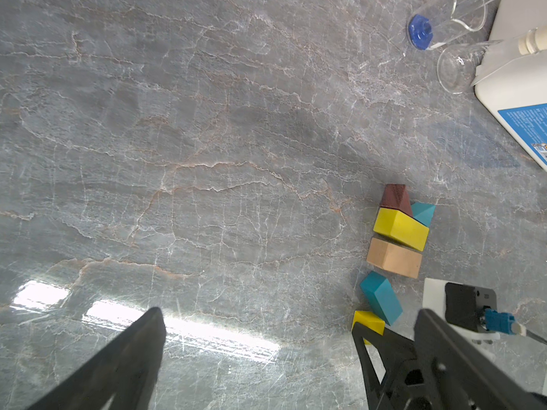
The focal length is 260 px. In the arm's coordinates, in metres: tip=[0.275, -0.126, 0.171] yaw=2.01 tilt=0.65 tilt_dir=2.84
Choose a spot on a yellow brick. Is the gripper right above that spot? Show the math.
Yellow brick: pixel (400, 228)
Where the gripper would land: (207, 234)
Gap right in the picture ≈ 0.212 m
Gap up in the picture ≈ -0.007 m (measured parallel to the ground, though from here the point appears above the landing spot)
Picture right, in the arm's axes = (cos(yaw), sin(yaw)) = (cos(2.01), sin(2.01)) = (-0.425, 0.905)
Picture up, in the arm's axes = (-sin(yaw), cos(yaw)) = (-0.905, -0.425)
Move = gap right · picture right + gap up · picture up = 0.212 · (-0.425, 0.905) + (-0.007) · (-0.905, -0.425) = (-0.084, 0.195) m
Target = tip + move = (0.275, -0.126) + (-0.084, 0.195) = (0.191, 0.069) m
Distance to move = √((-0.084)² + 0.195²) = 0.212 m
Lined up (within 0.02 m)? 0.212 ≥ 0.02, so no
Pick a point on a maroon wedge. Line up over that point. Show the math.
Maroon wedge: pixel (394, 195)
Where the gripper would land: (207, 234)
Gap right in the picture ≈ 0.216 m
Gap up in the picture ≈ 0.028 m
Picture right, in the arm's axes = (cos(yaw), sin(yaw)) = (cos(2.01), sin(2.01)) = (-0.425, 0.905)
Picture up, in the arm's axes = (-sin(yaw), cos(yaw)) = (-0.905, -0.425)
Move = gap right · picture right + gap up · picture up = 0.216 · (-0.425, 0.905) + 0.028 · (-0.905, -0.425) = (-0.117, 0.184) m
Target = tip + move = (0.275, -0.126) + (-0.117, 0.184) = (0.158, 0.058) m
Distance to move = √((-0.117)² + 0.184²) = 0.218 m
Lined up before moving (within 0.02 m)? 0.218 ≥ 0.02, so no
